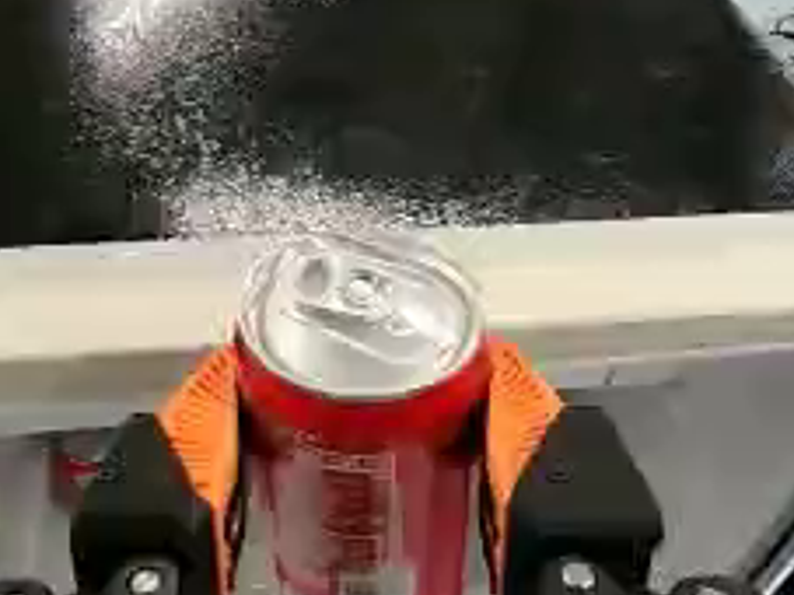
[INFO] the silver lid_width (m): 0.050
